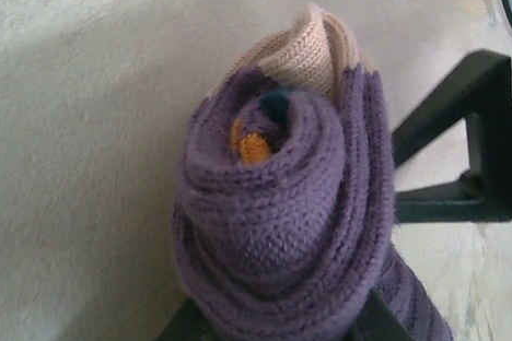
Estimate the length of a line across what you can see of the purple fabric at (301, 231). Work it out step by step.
True size ~ 4.0 cm
Endpoints: (178, 266), (393, 206)
Size in the image = sqrt((393 - 178)**2 + (266 - 206)**2) = 223 px
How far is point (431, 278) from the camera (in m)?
0.196
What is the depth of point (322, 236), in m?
0.070
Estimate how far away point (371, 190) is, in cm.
7.8
